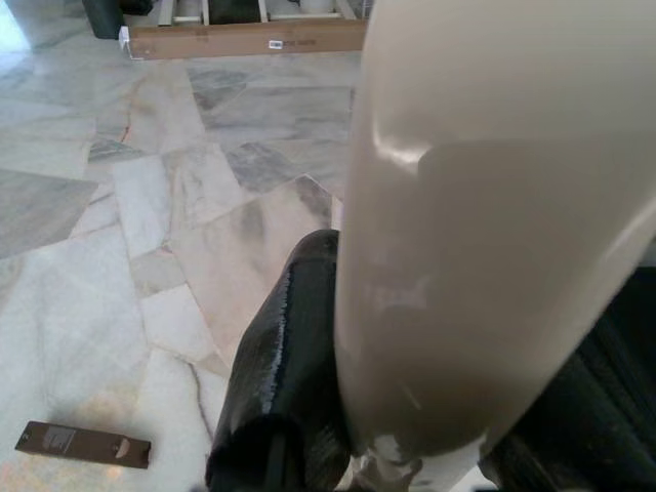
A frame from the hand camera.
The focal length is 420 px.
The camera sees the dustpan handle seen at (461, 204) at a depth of 0.054 metres.
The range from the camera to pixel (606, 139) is 0.049 metres.
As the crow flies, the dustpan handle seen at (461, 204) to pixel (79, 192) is 1.217 metres.
